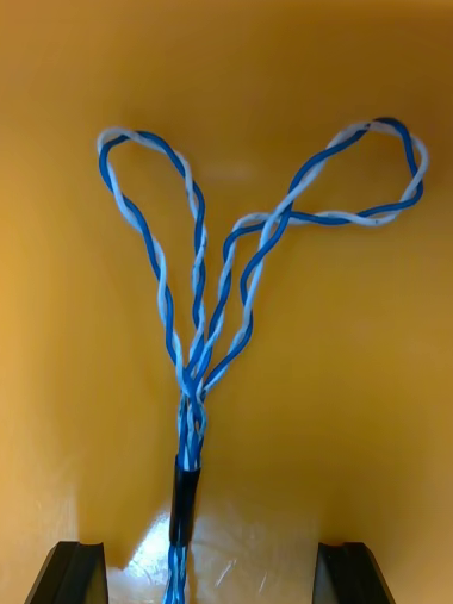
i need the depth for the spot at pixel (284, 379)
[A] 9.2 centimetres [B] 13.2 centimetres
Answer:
[A] 9.2 centimetres
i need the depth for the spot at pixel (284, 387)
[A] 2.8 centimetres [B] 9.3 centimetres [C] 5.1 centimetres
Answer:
[B] 9.3 centimetres
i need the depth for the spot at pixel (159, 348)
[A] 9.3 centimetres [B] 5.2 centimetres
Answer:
[A] 9.3 centimetres
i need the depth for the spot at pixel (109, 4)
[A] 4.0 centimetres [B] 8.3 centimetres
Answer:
[B] 8.3 centimetres
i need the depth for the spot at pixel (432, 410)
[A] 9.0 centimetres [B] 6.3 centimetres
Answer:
[A] 9.0 centimetres
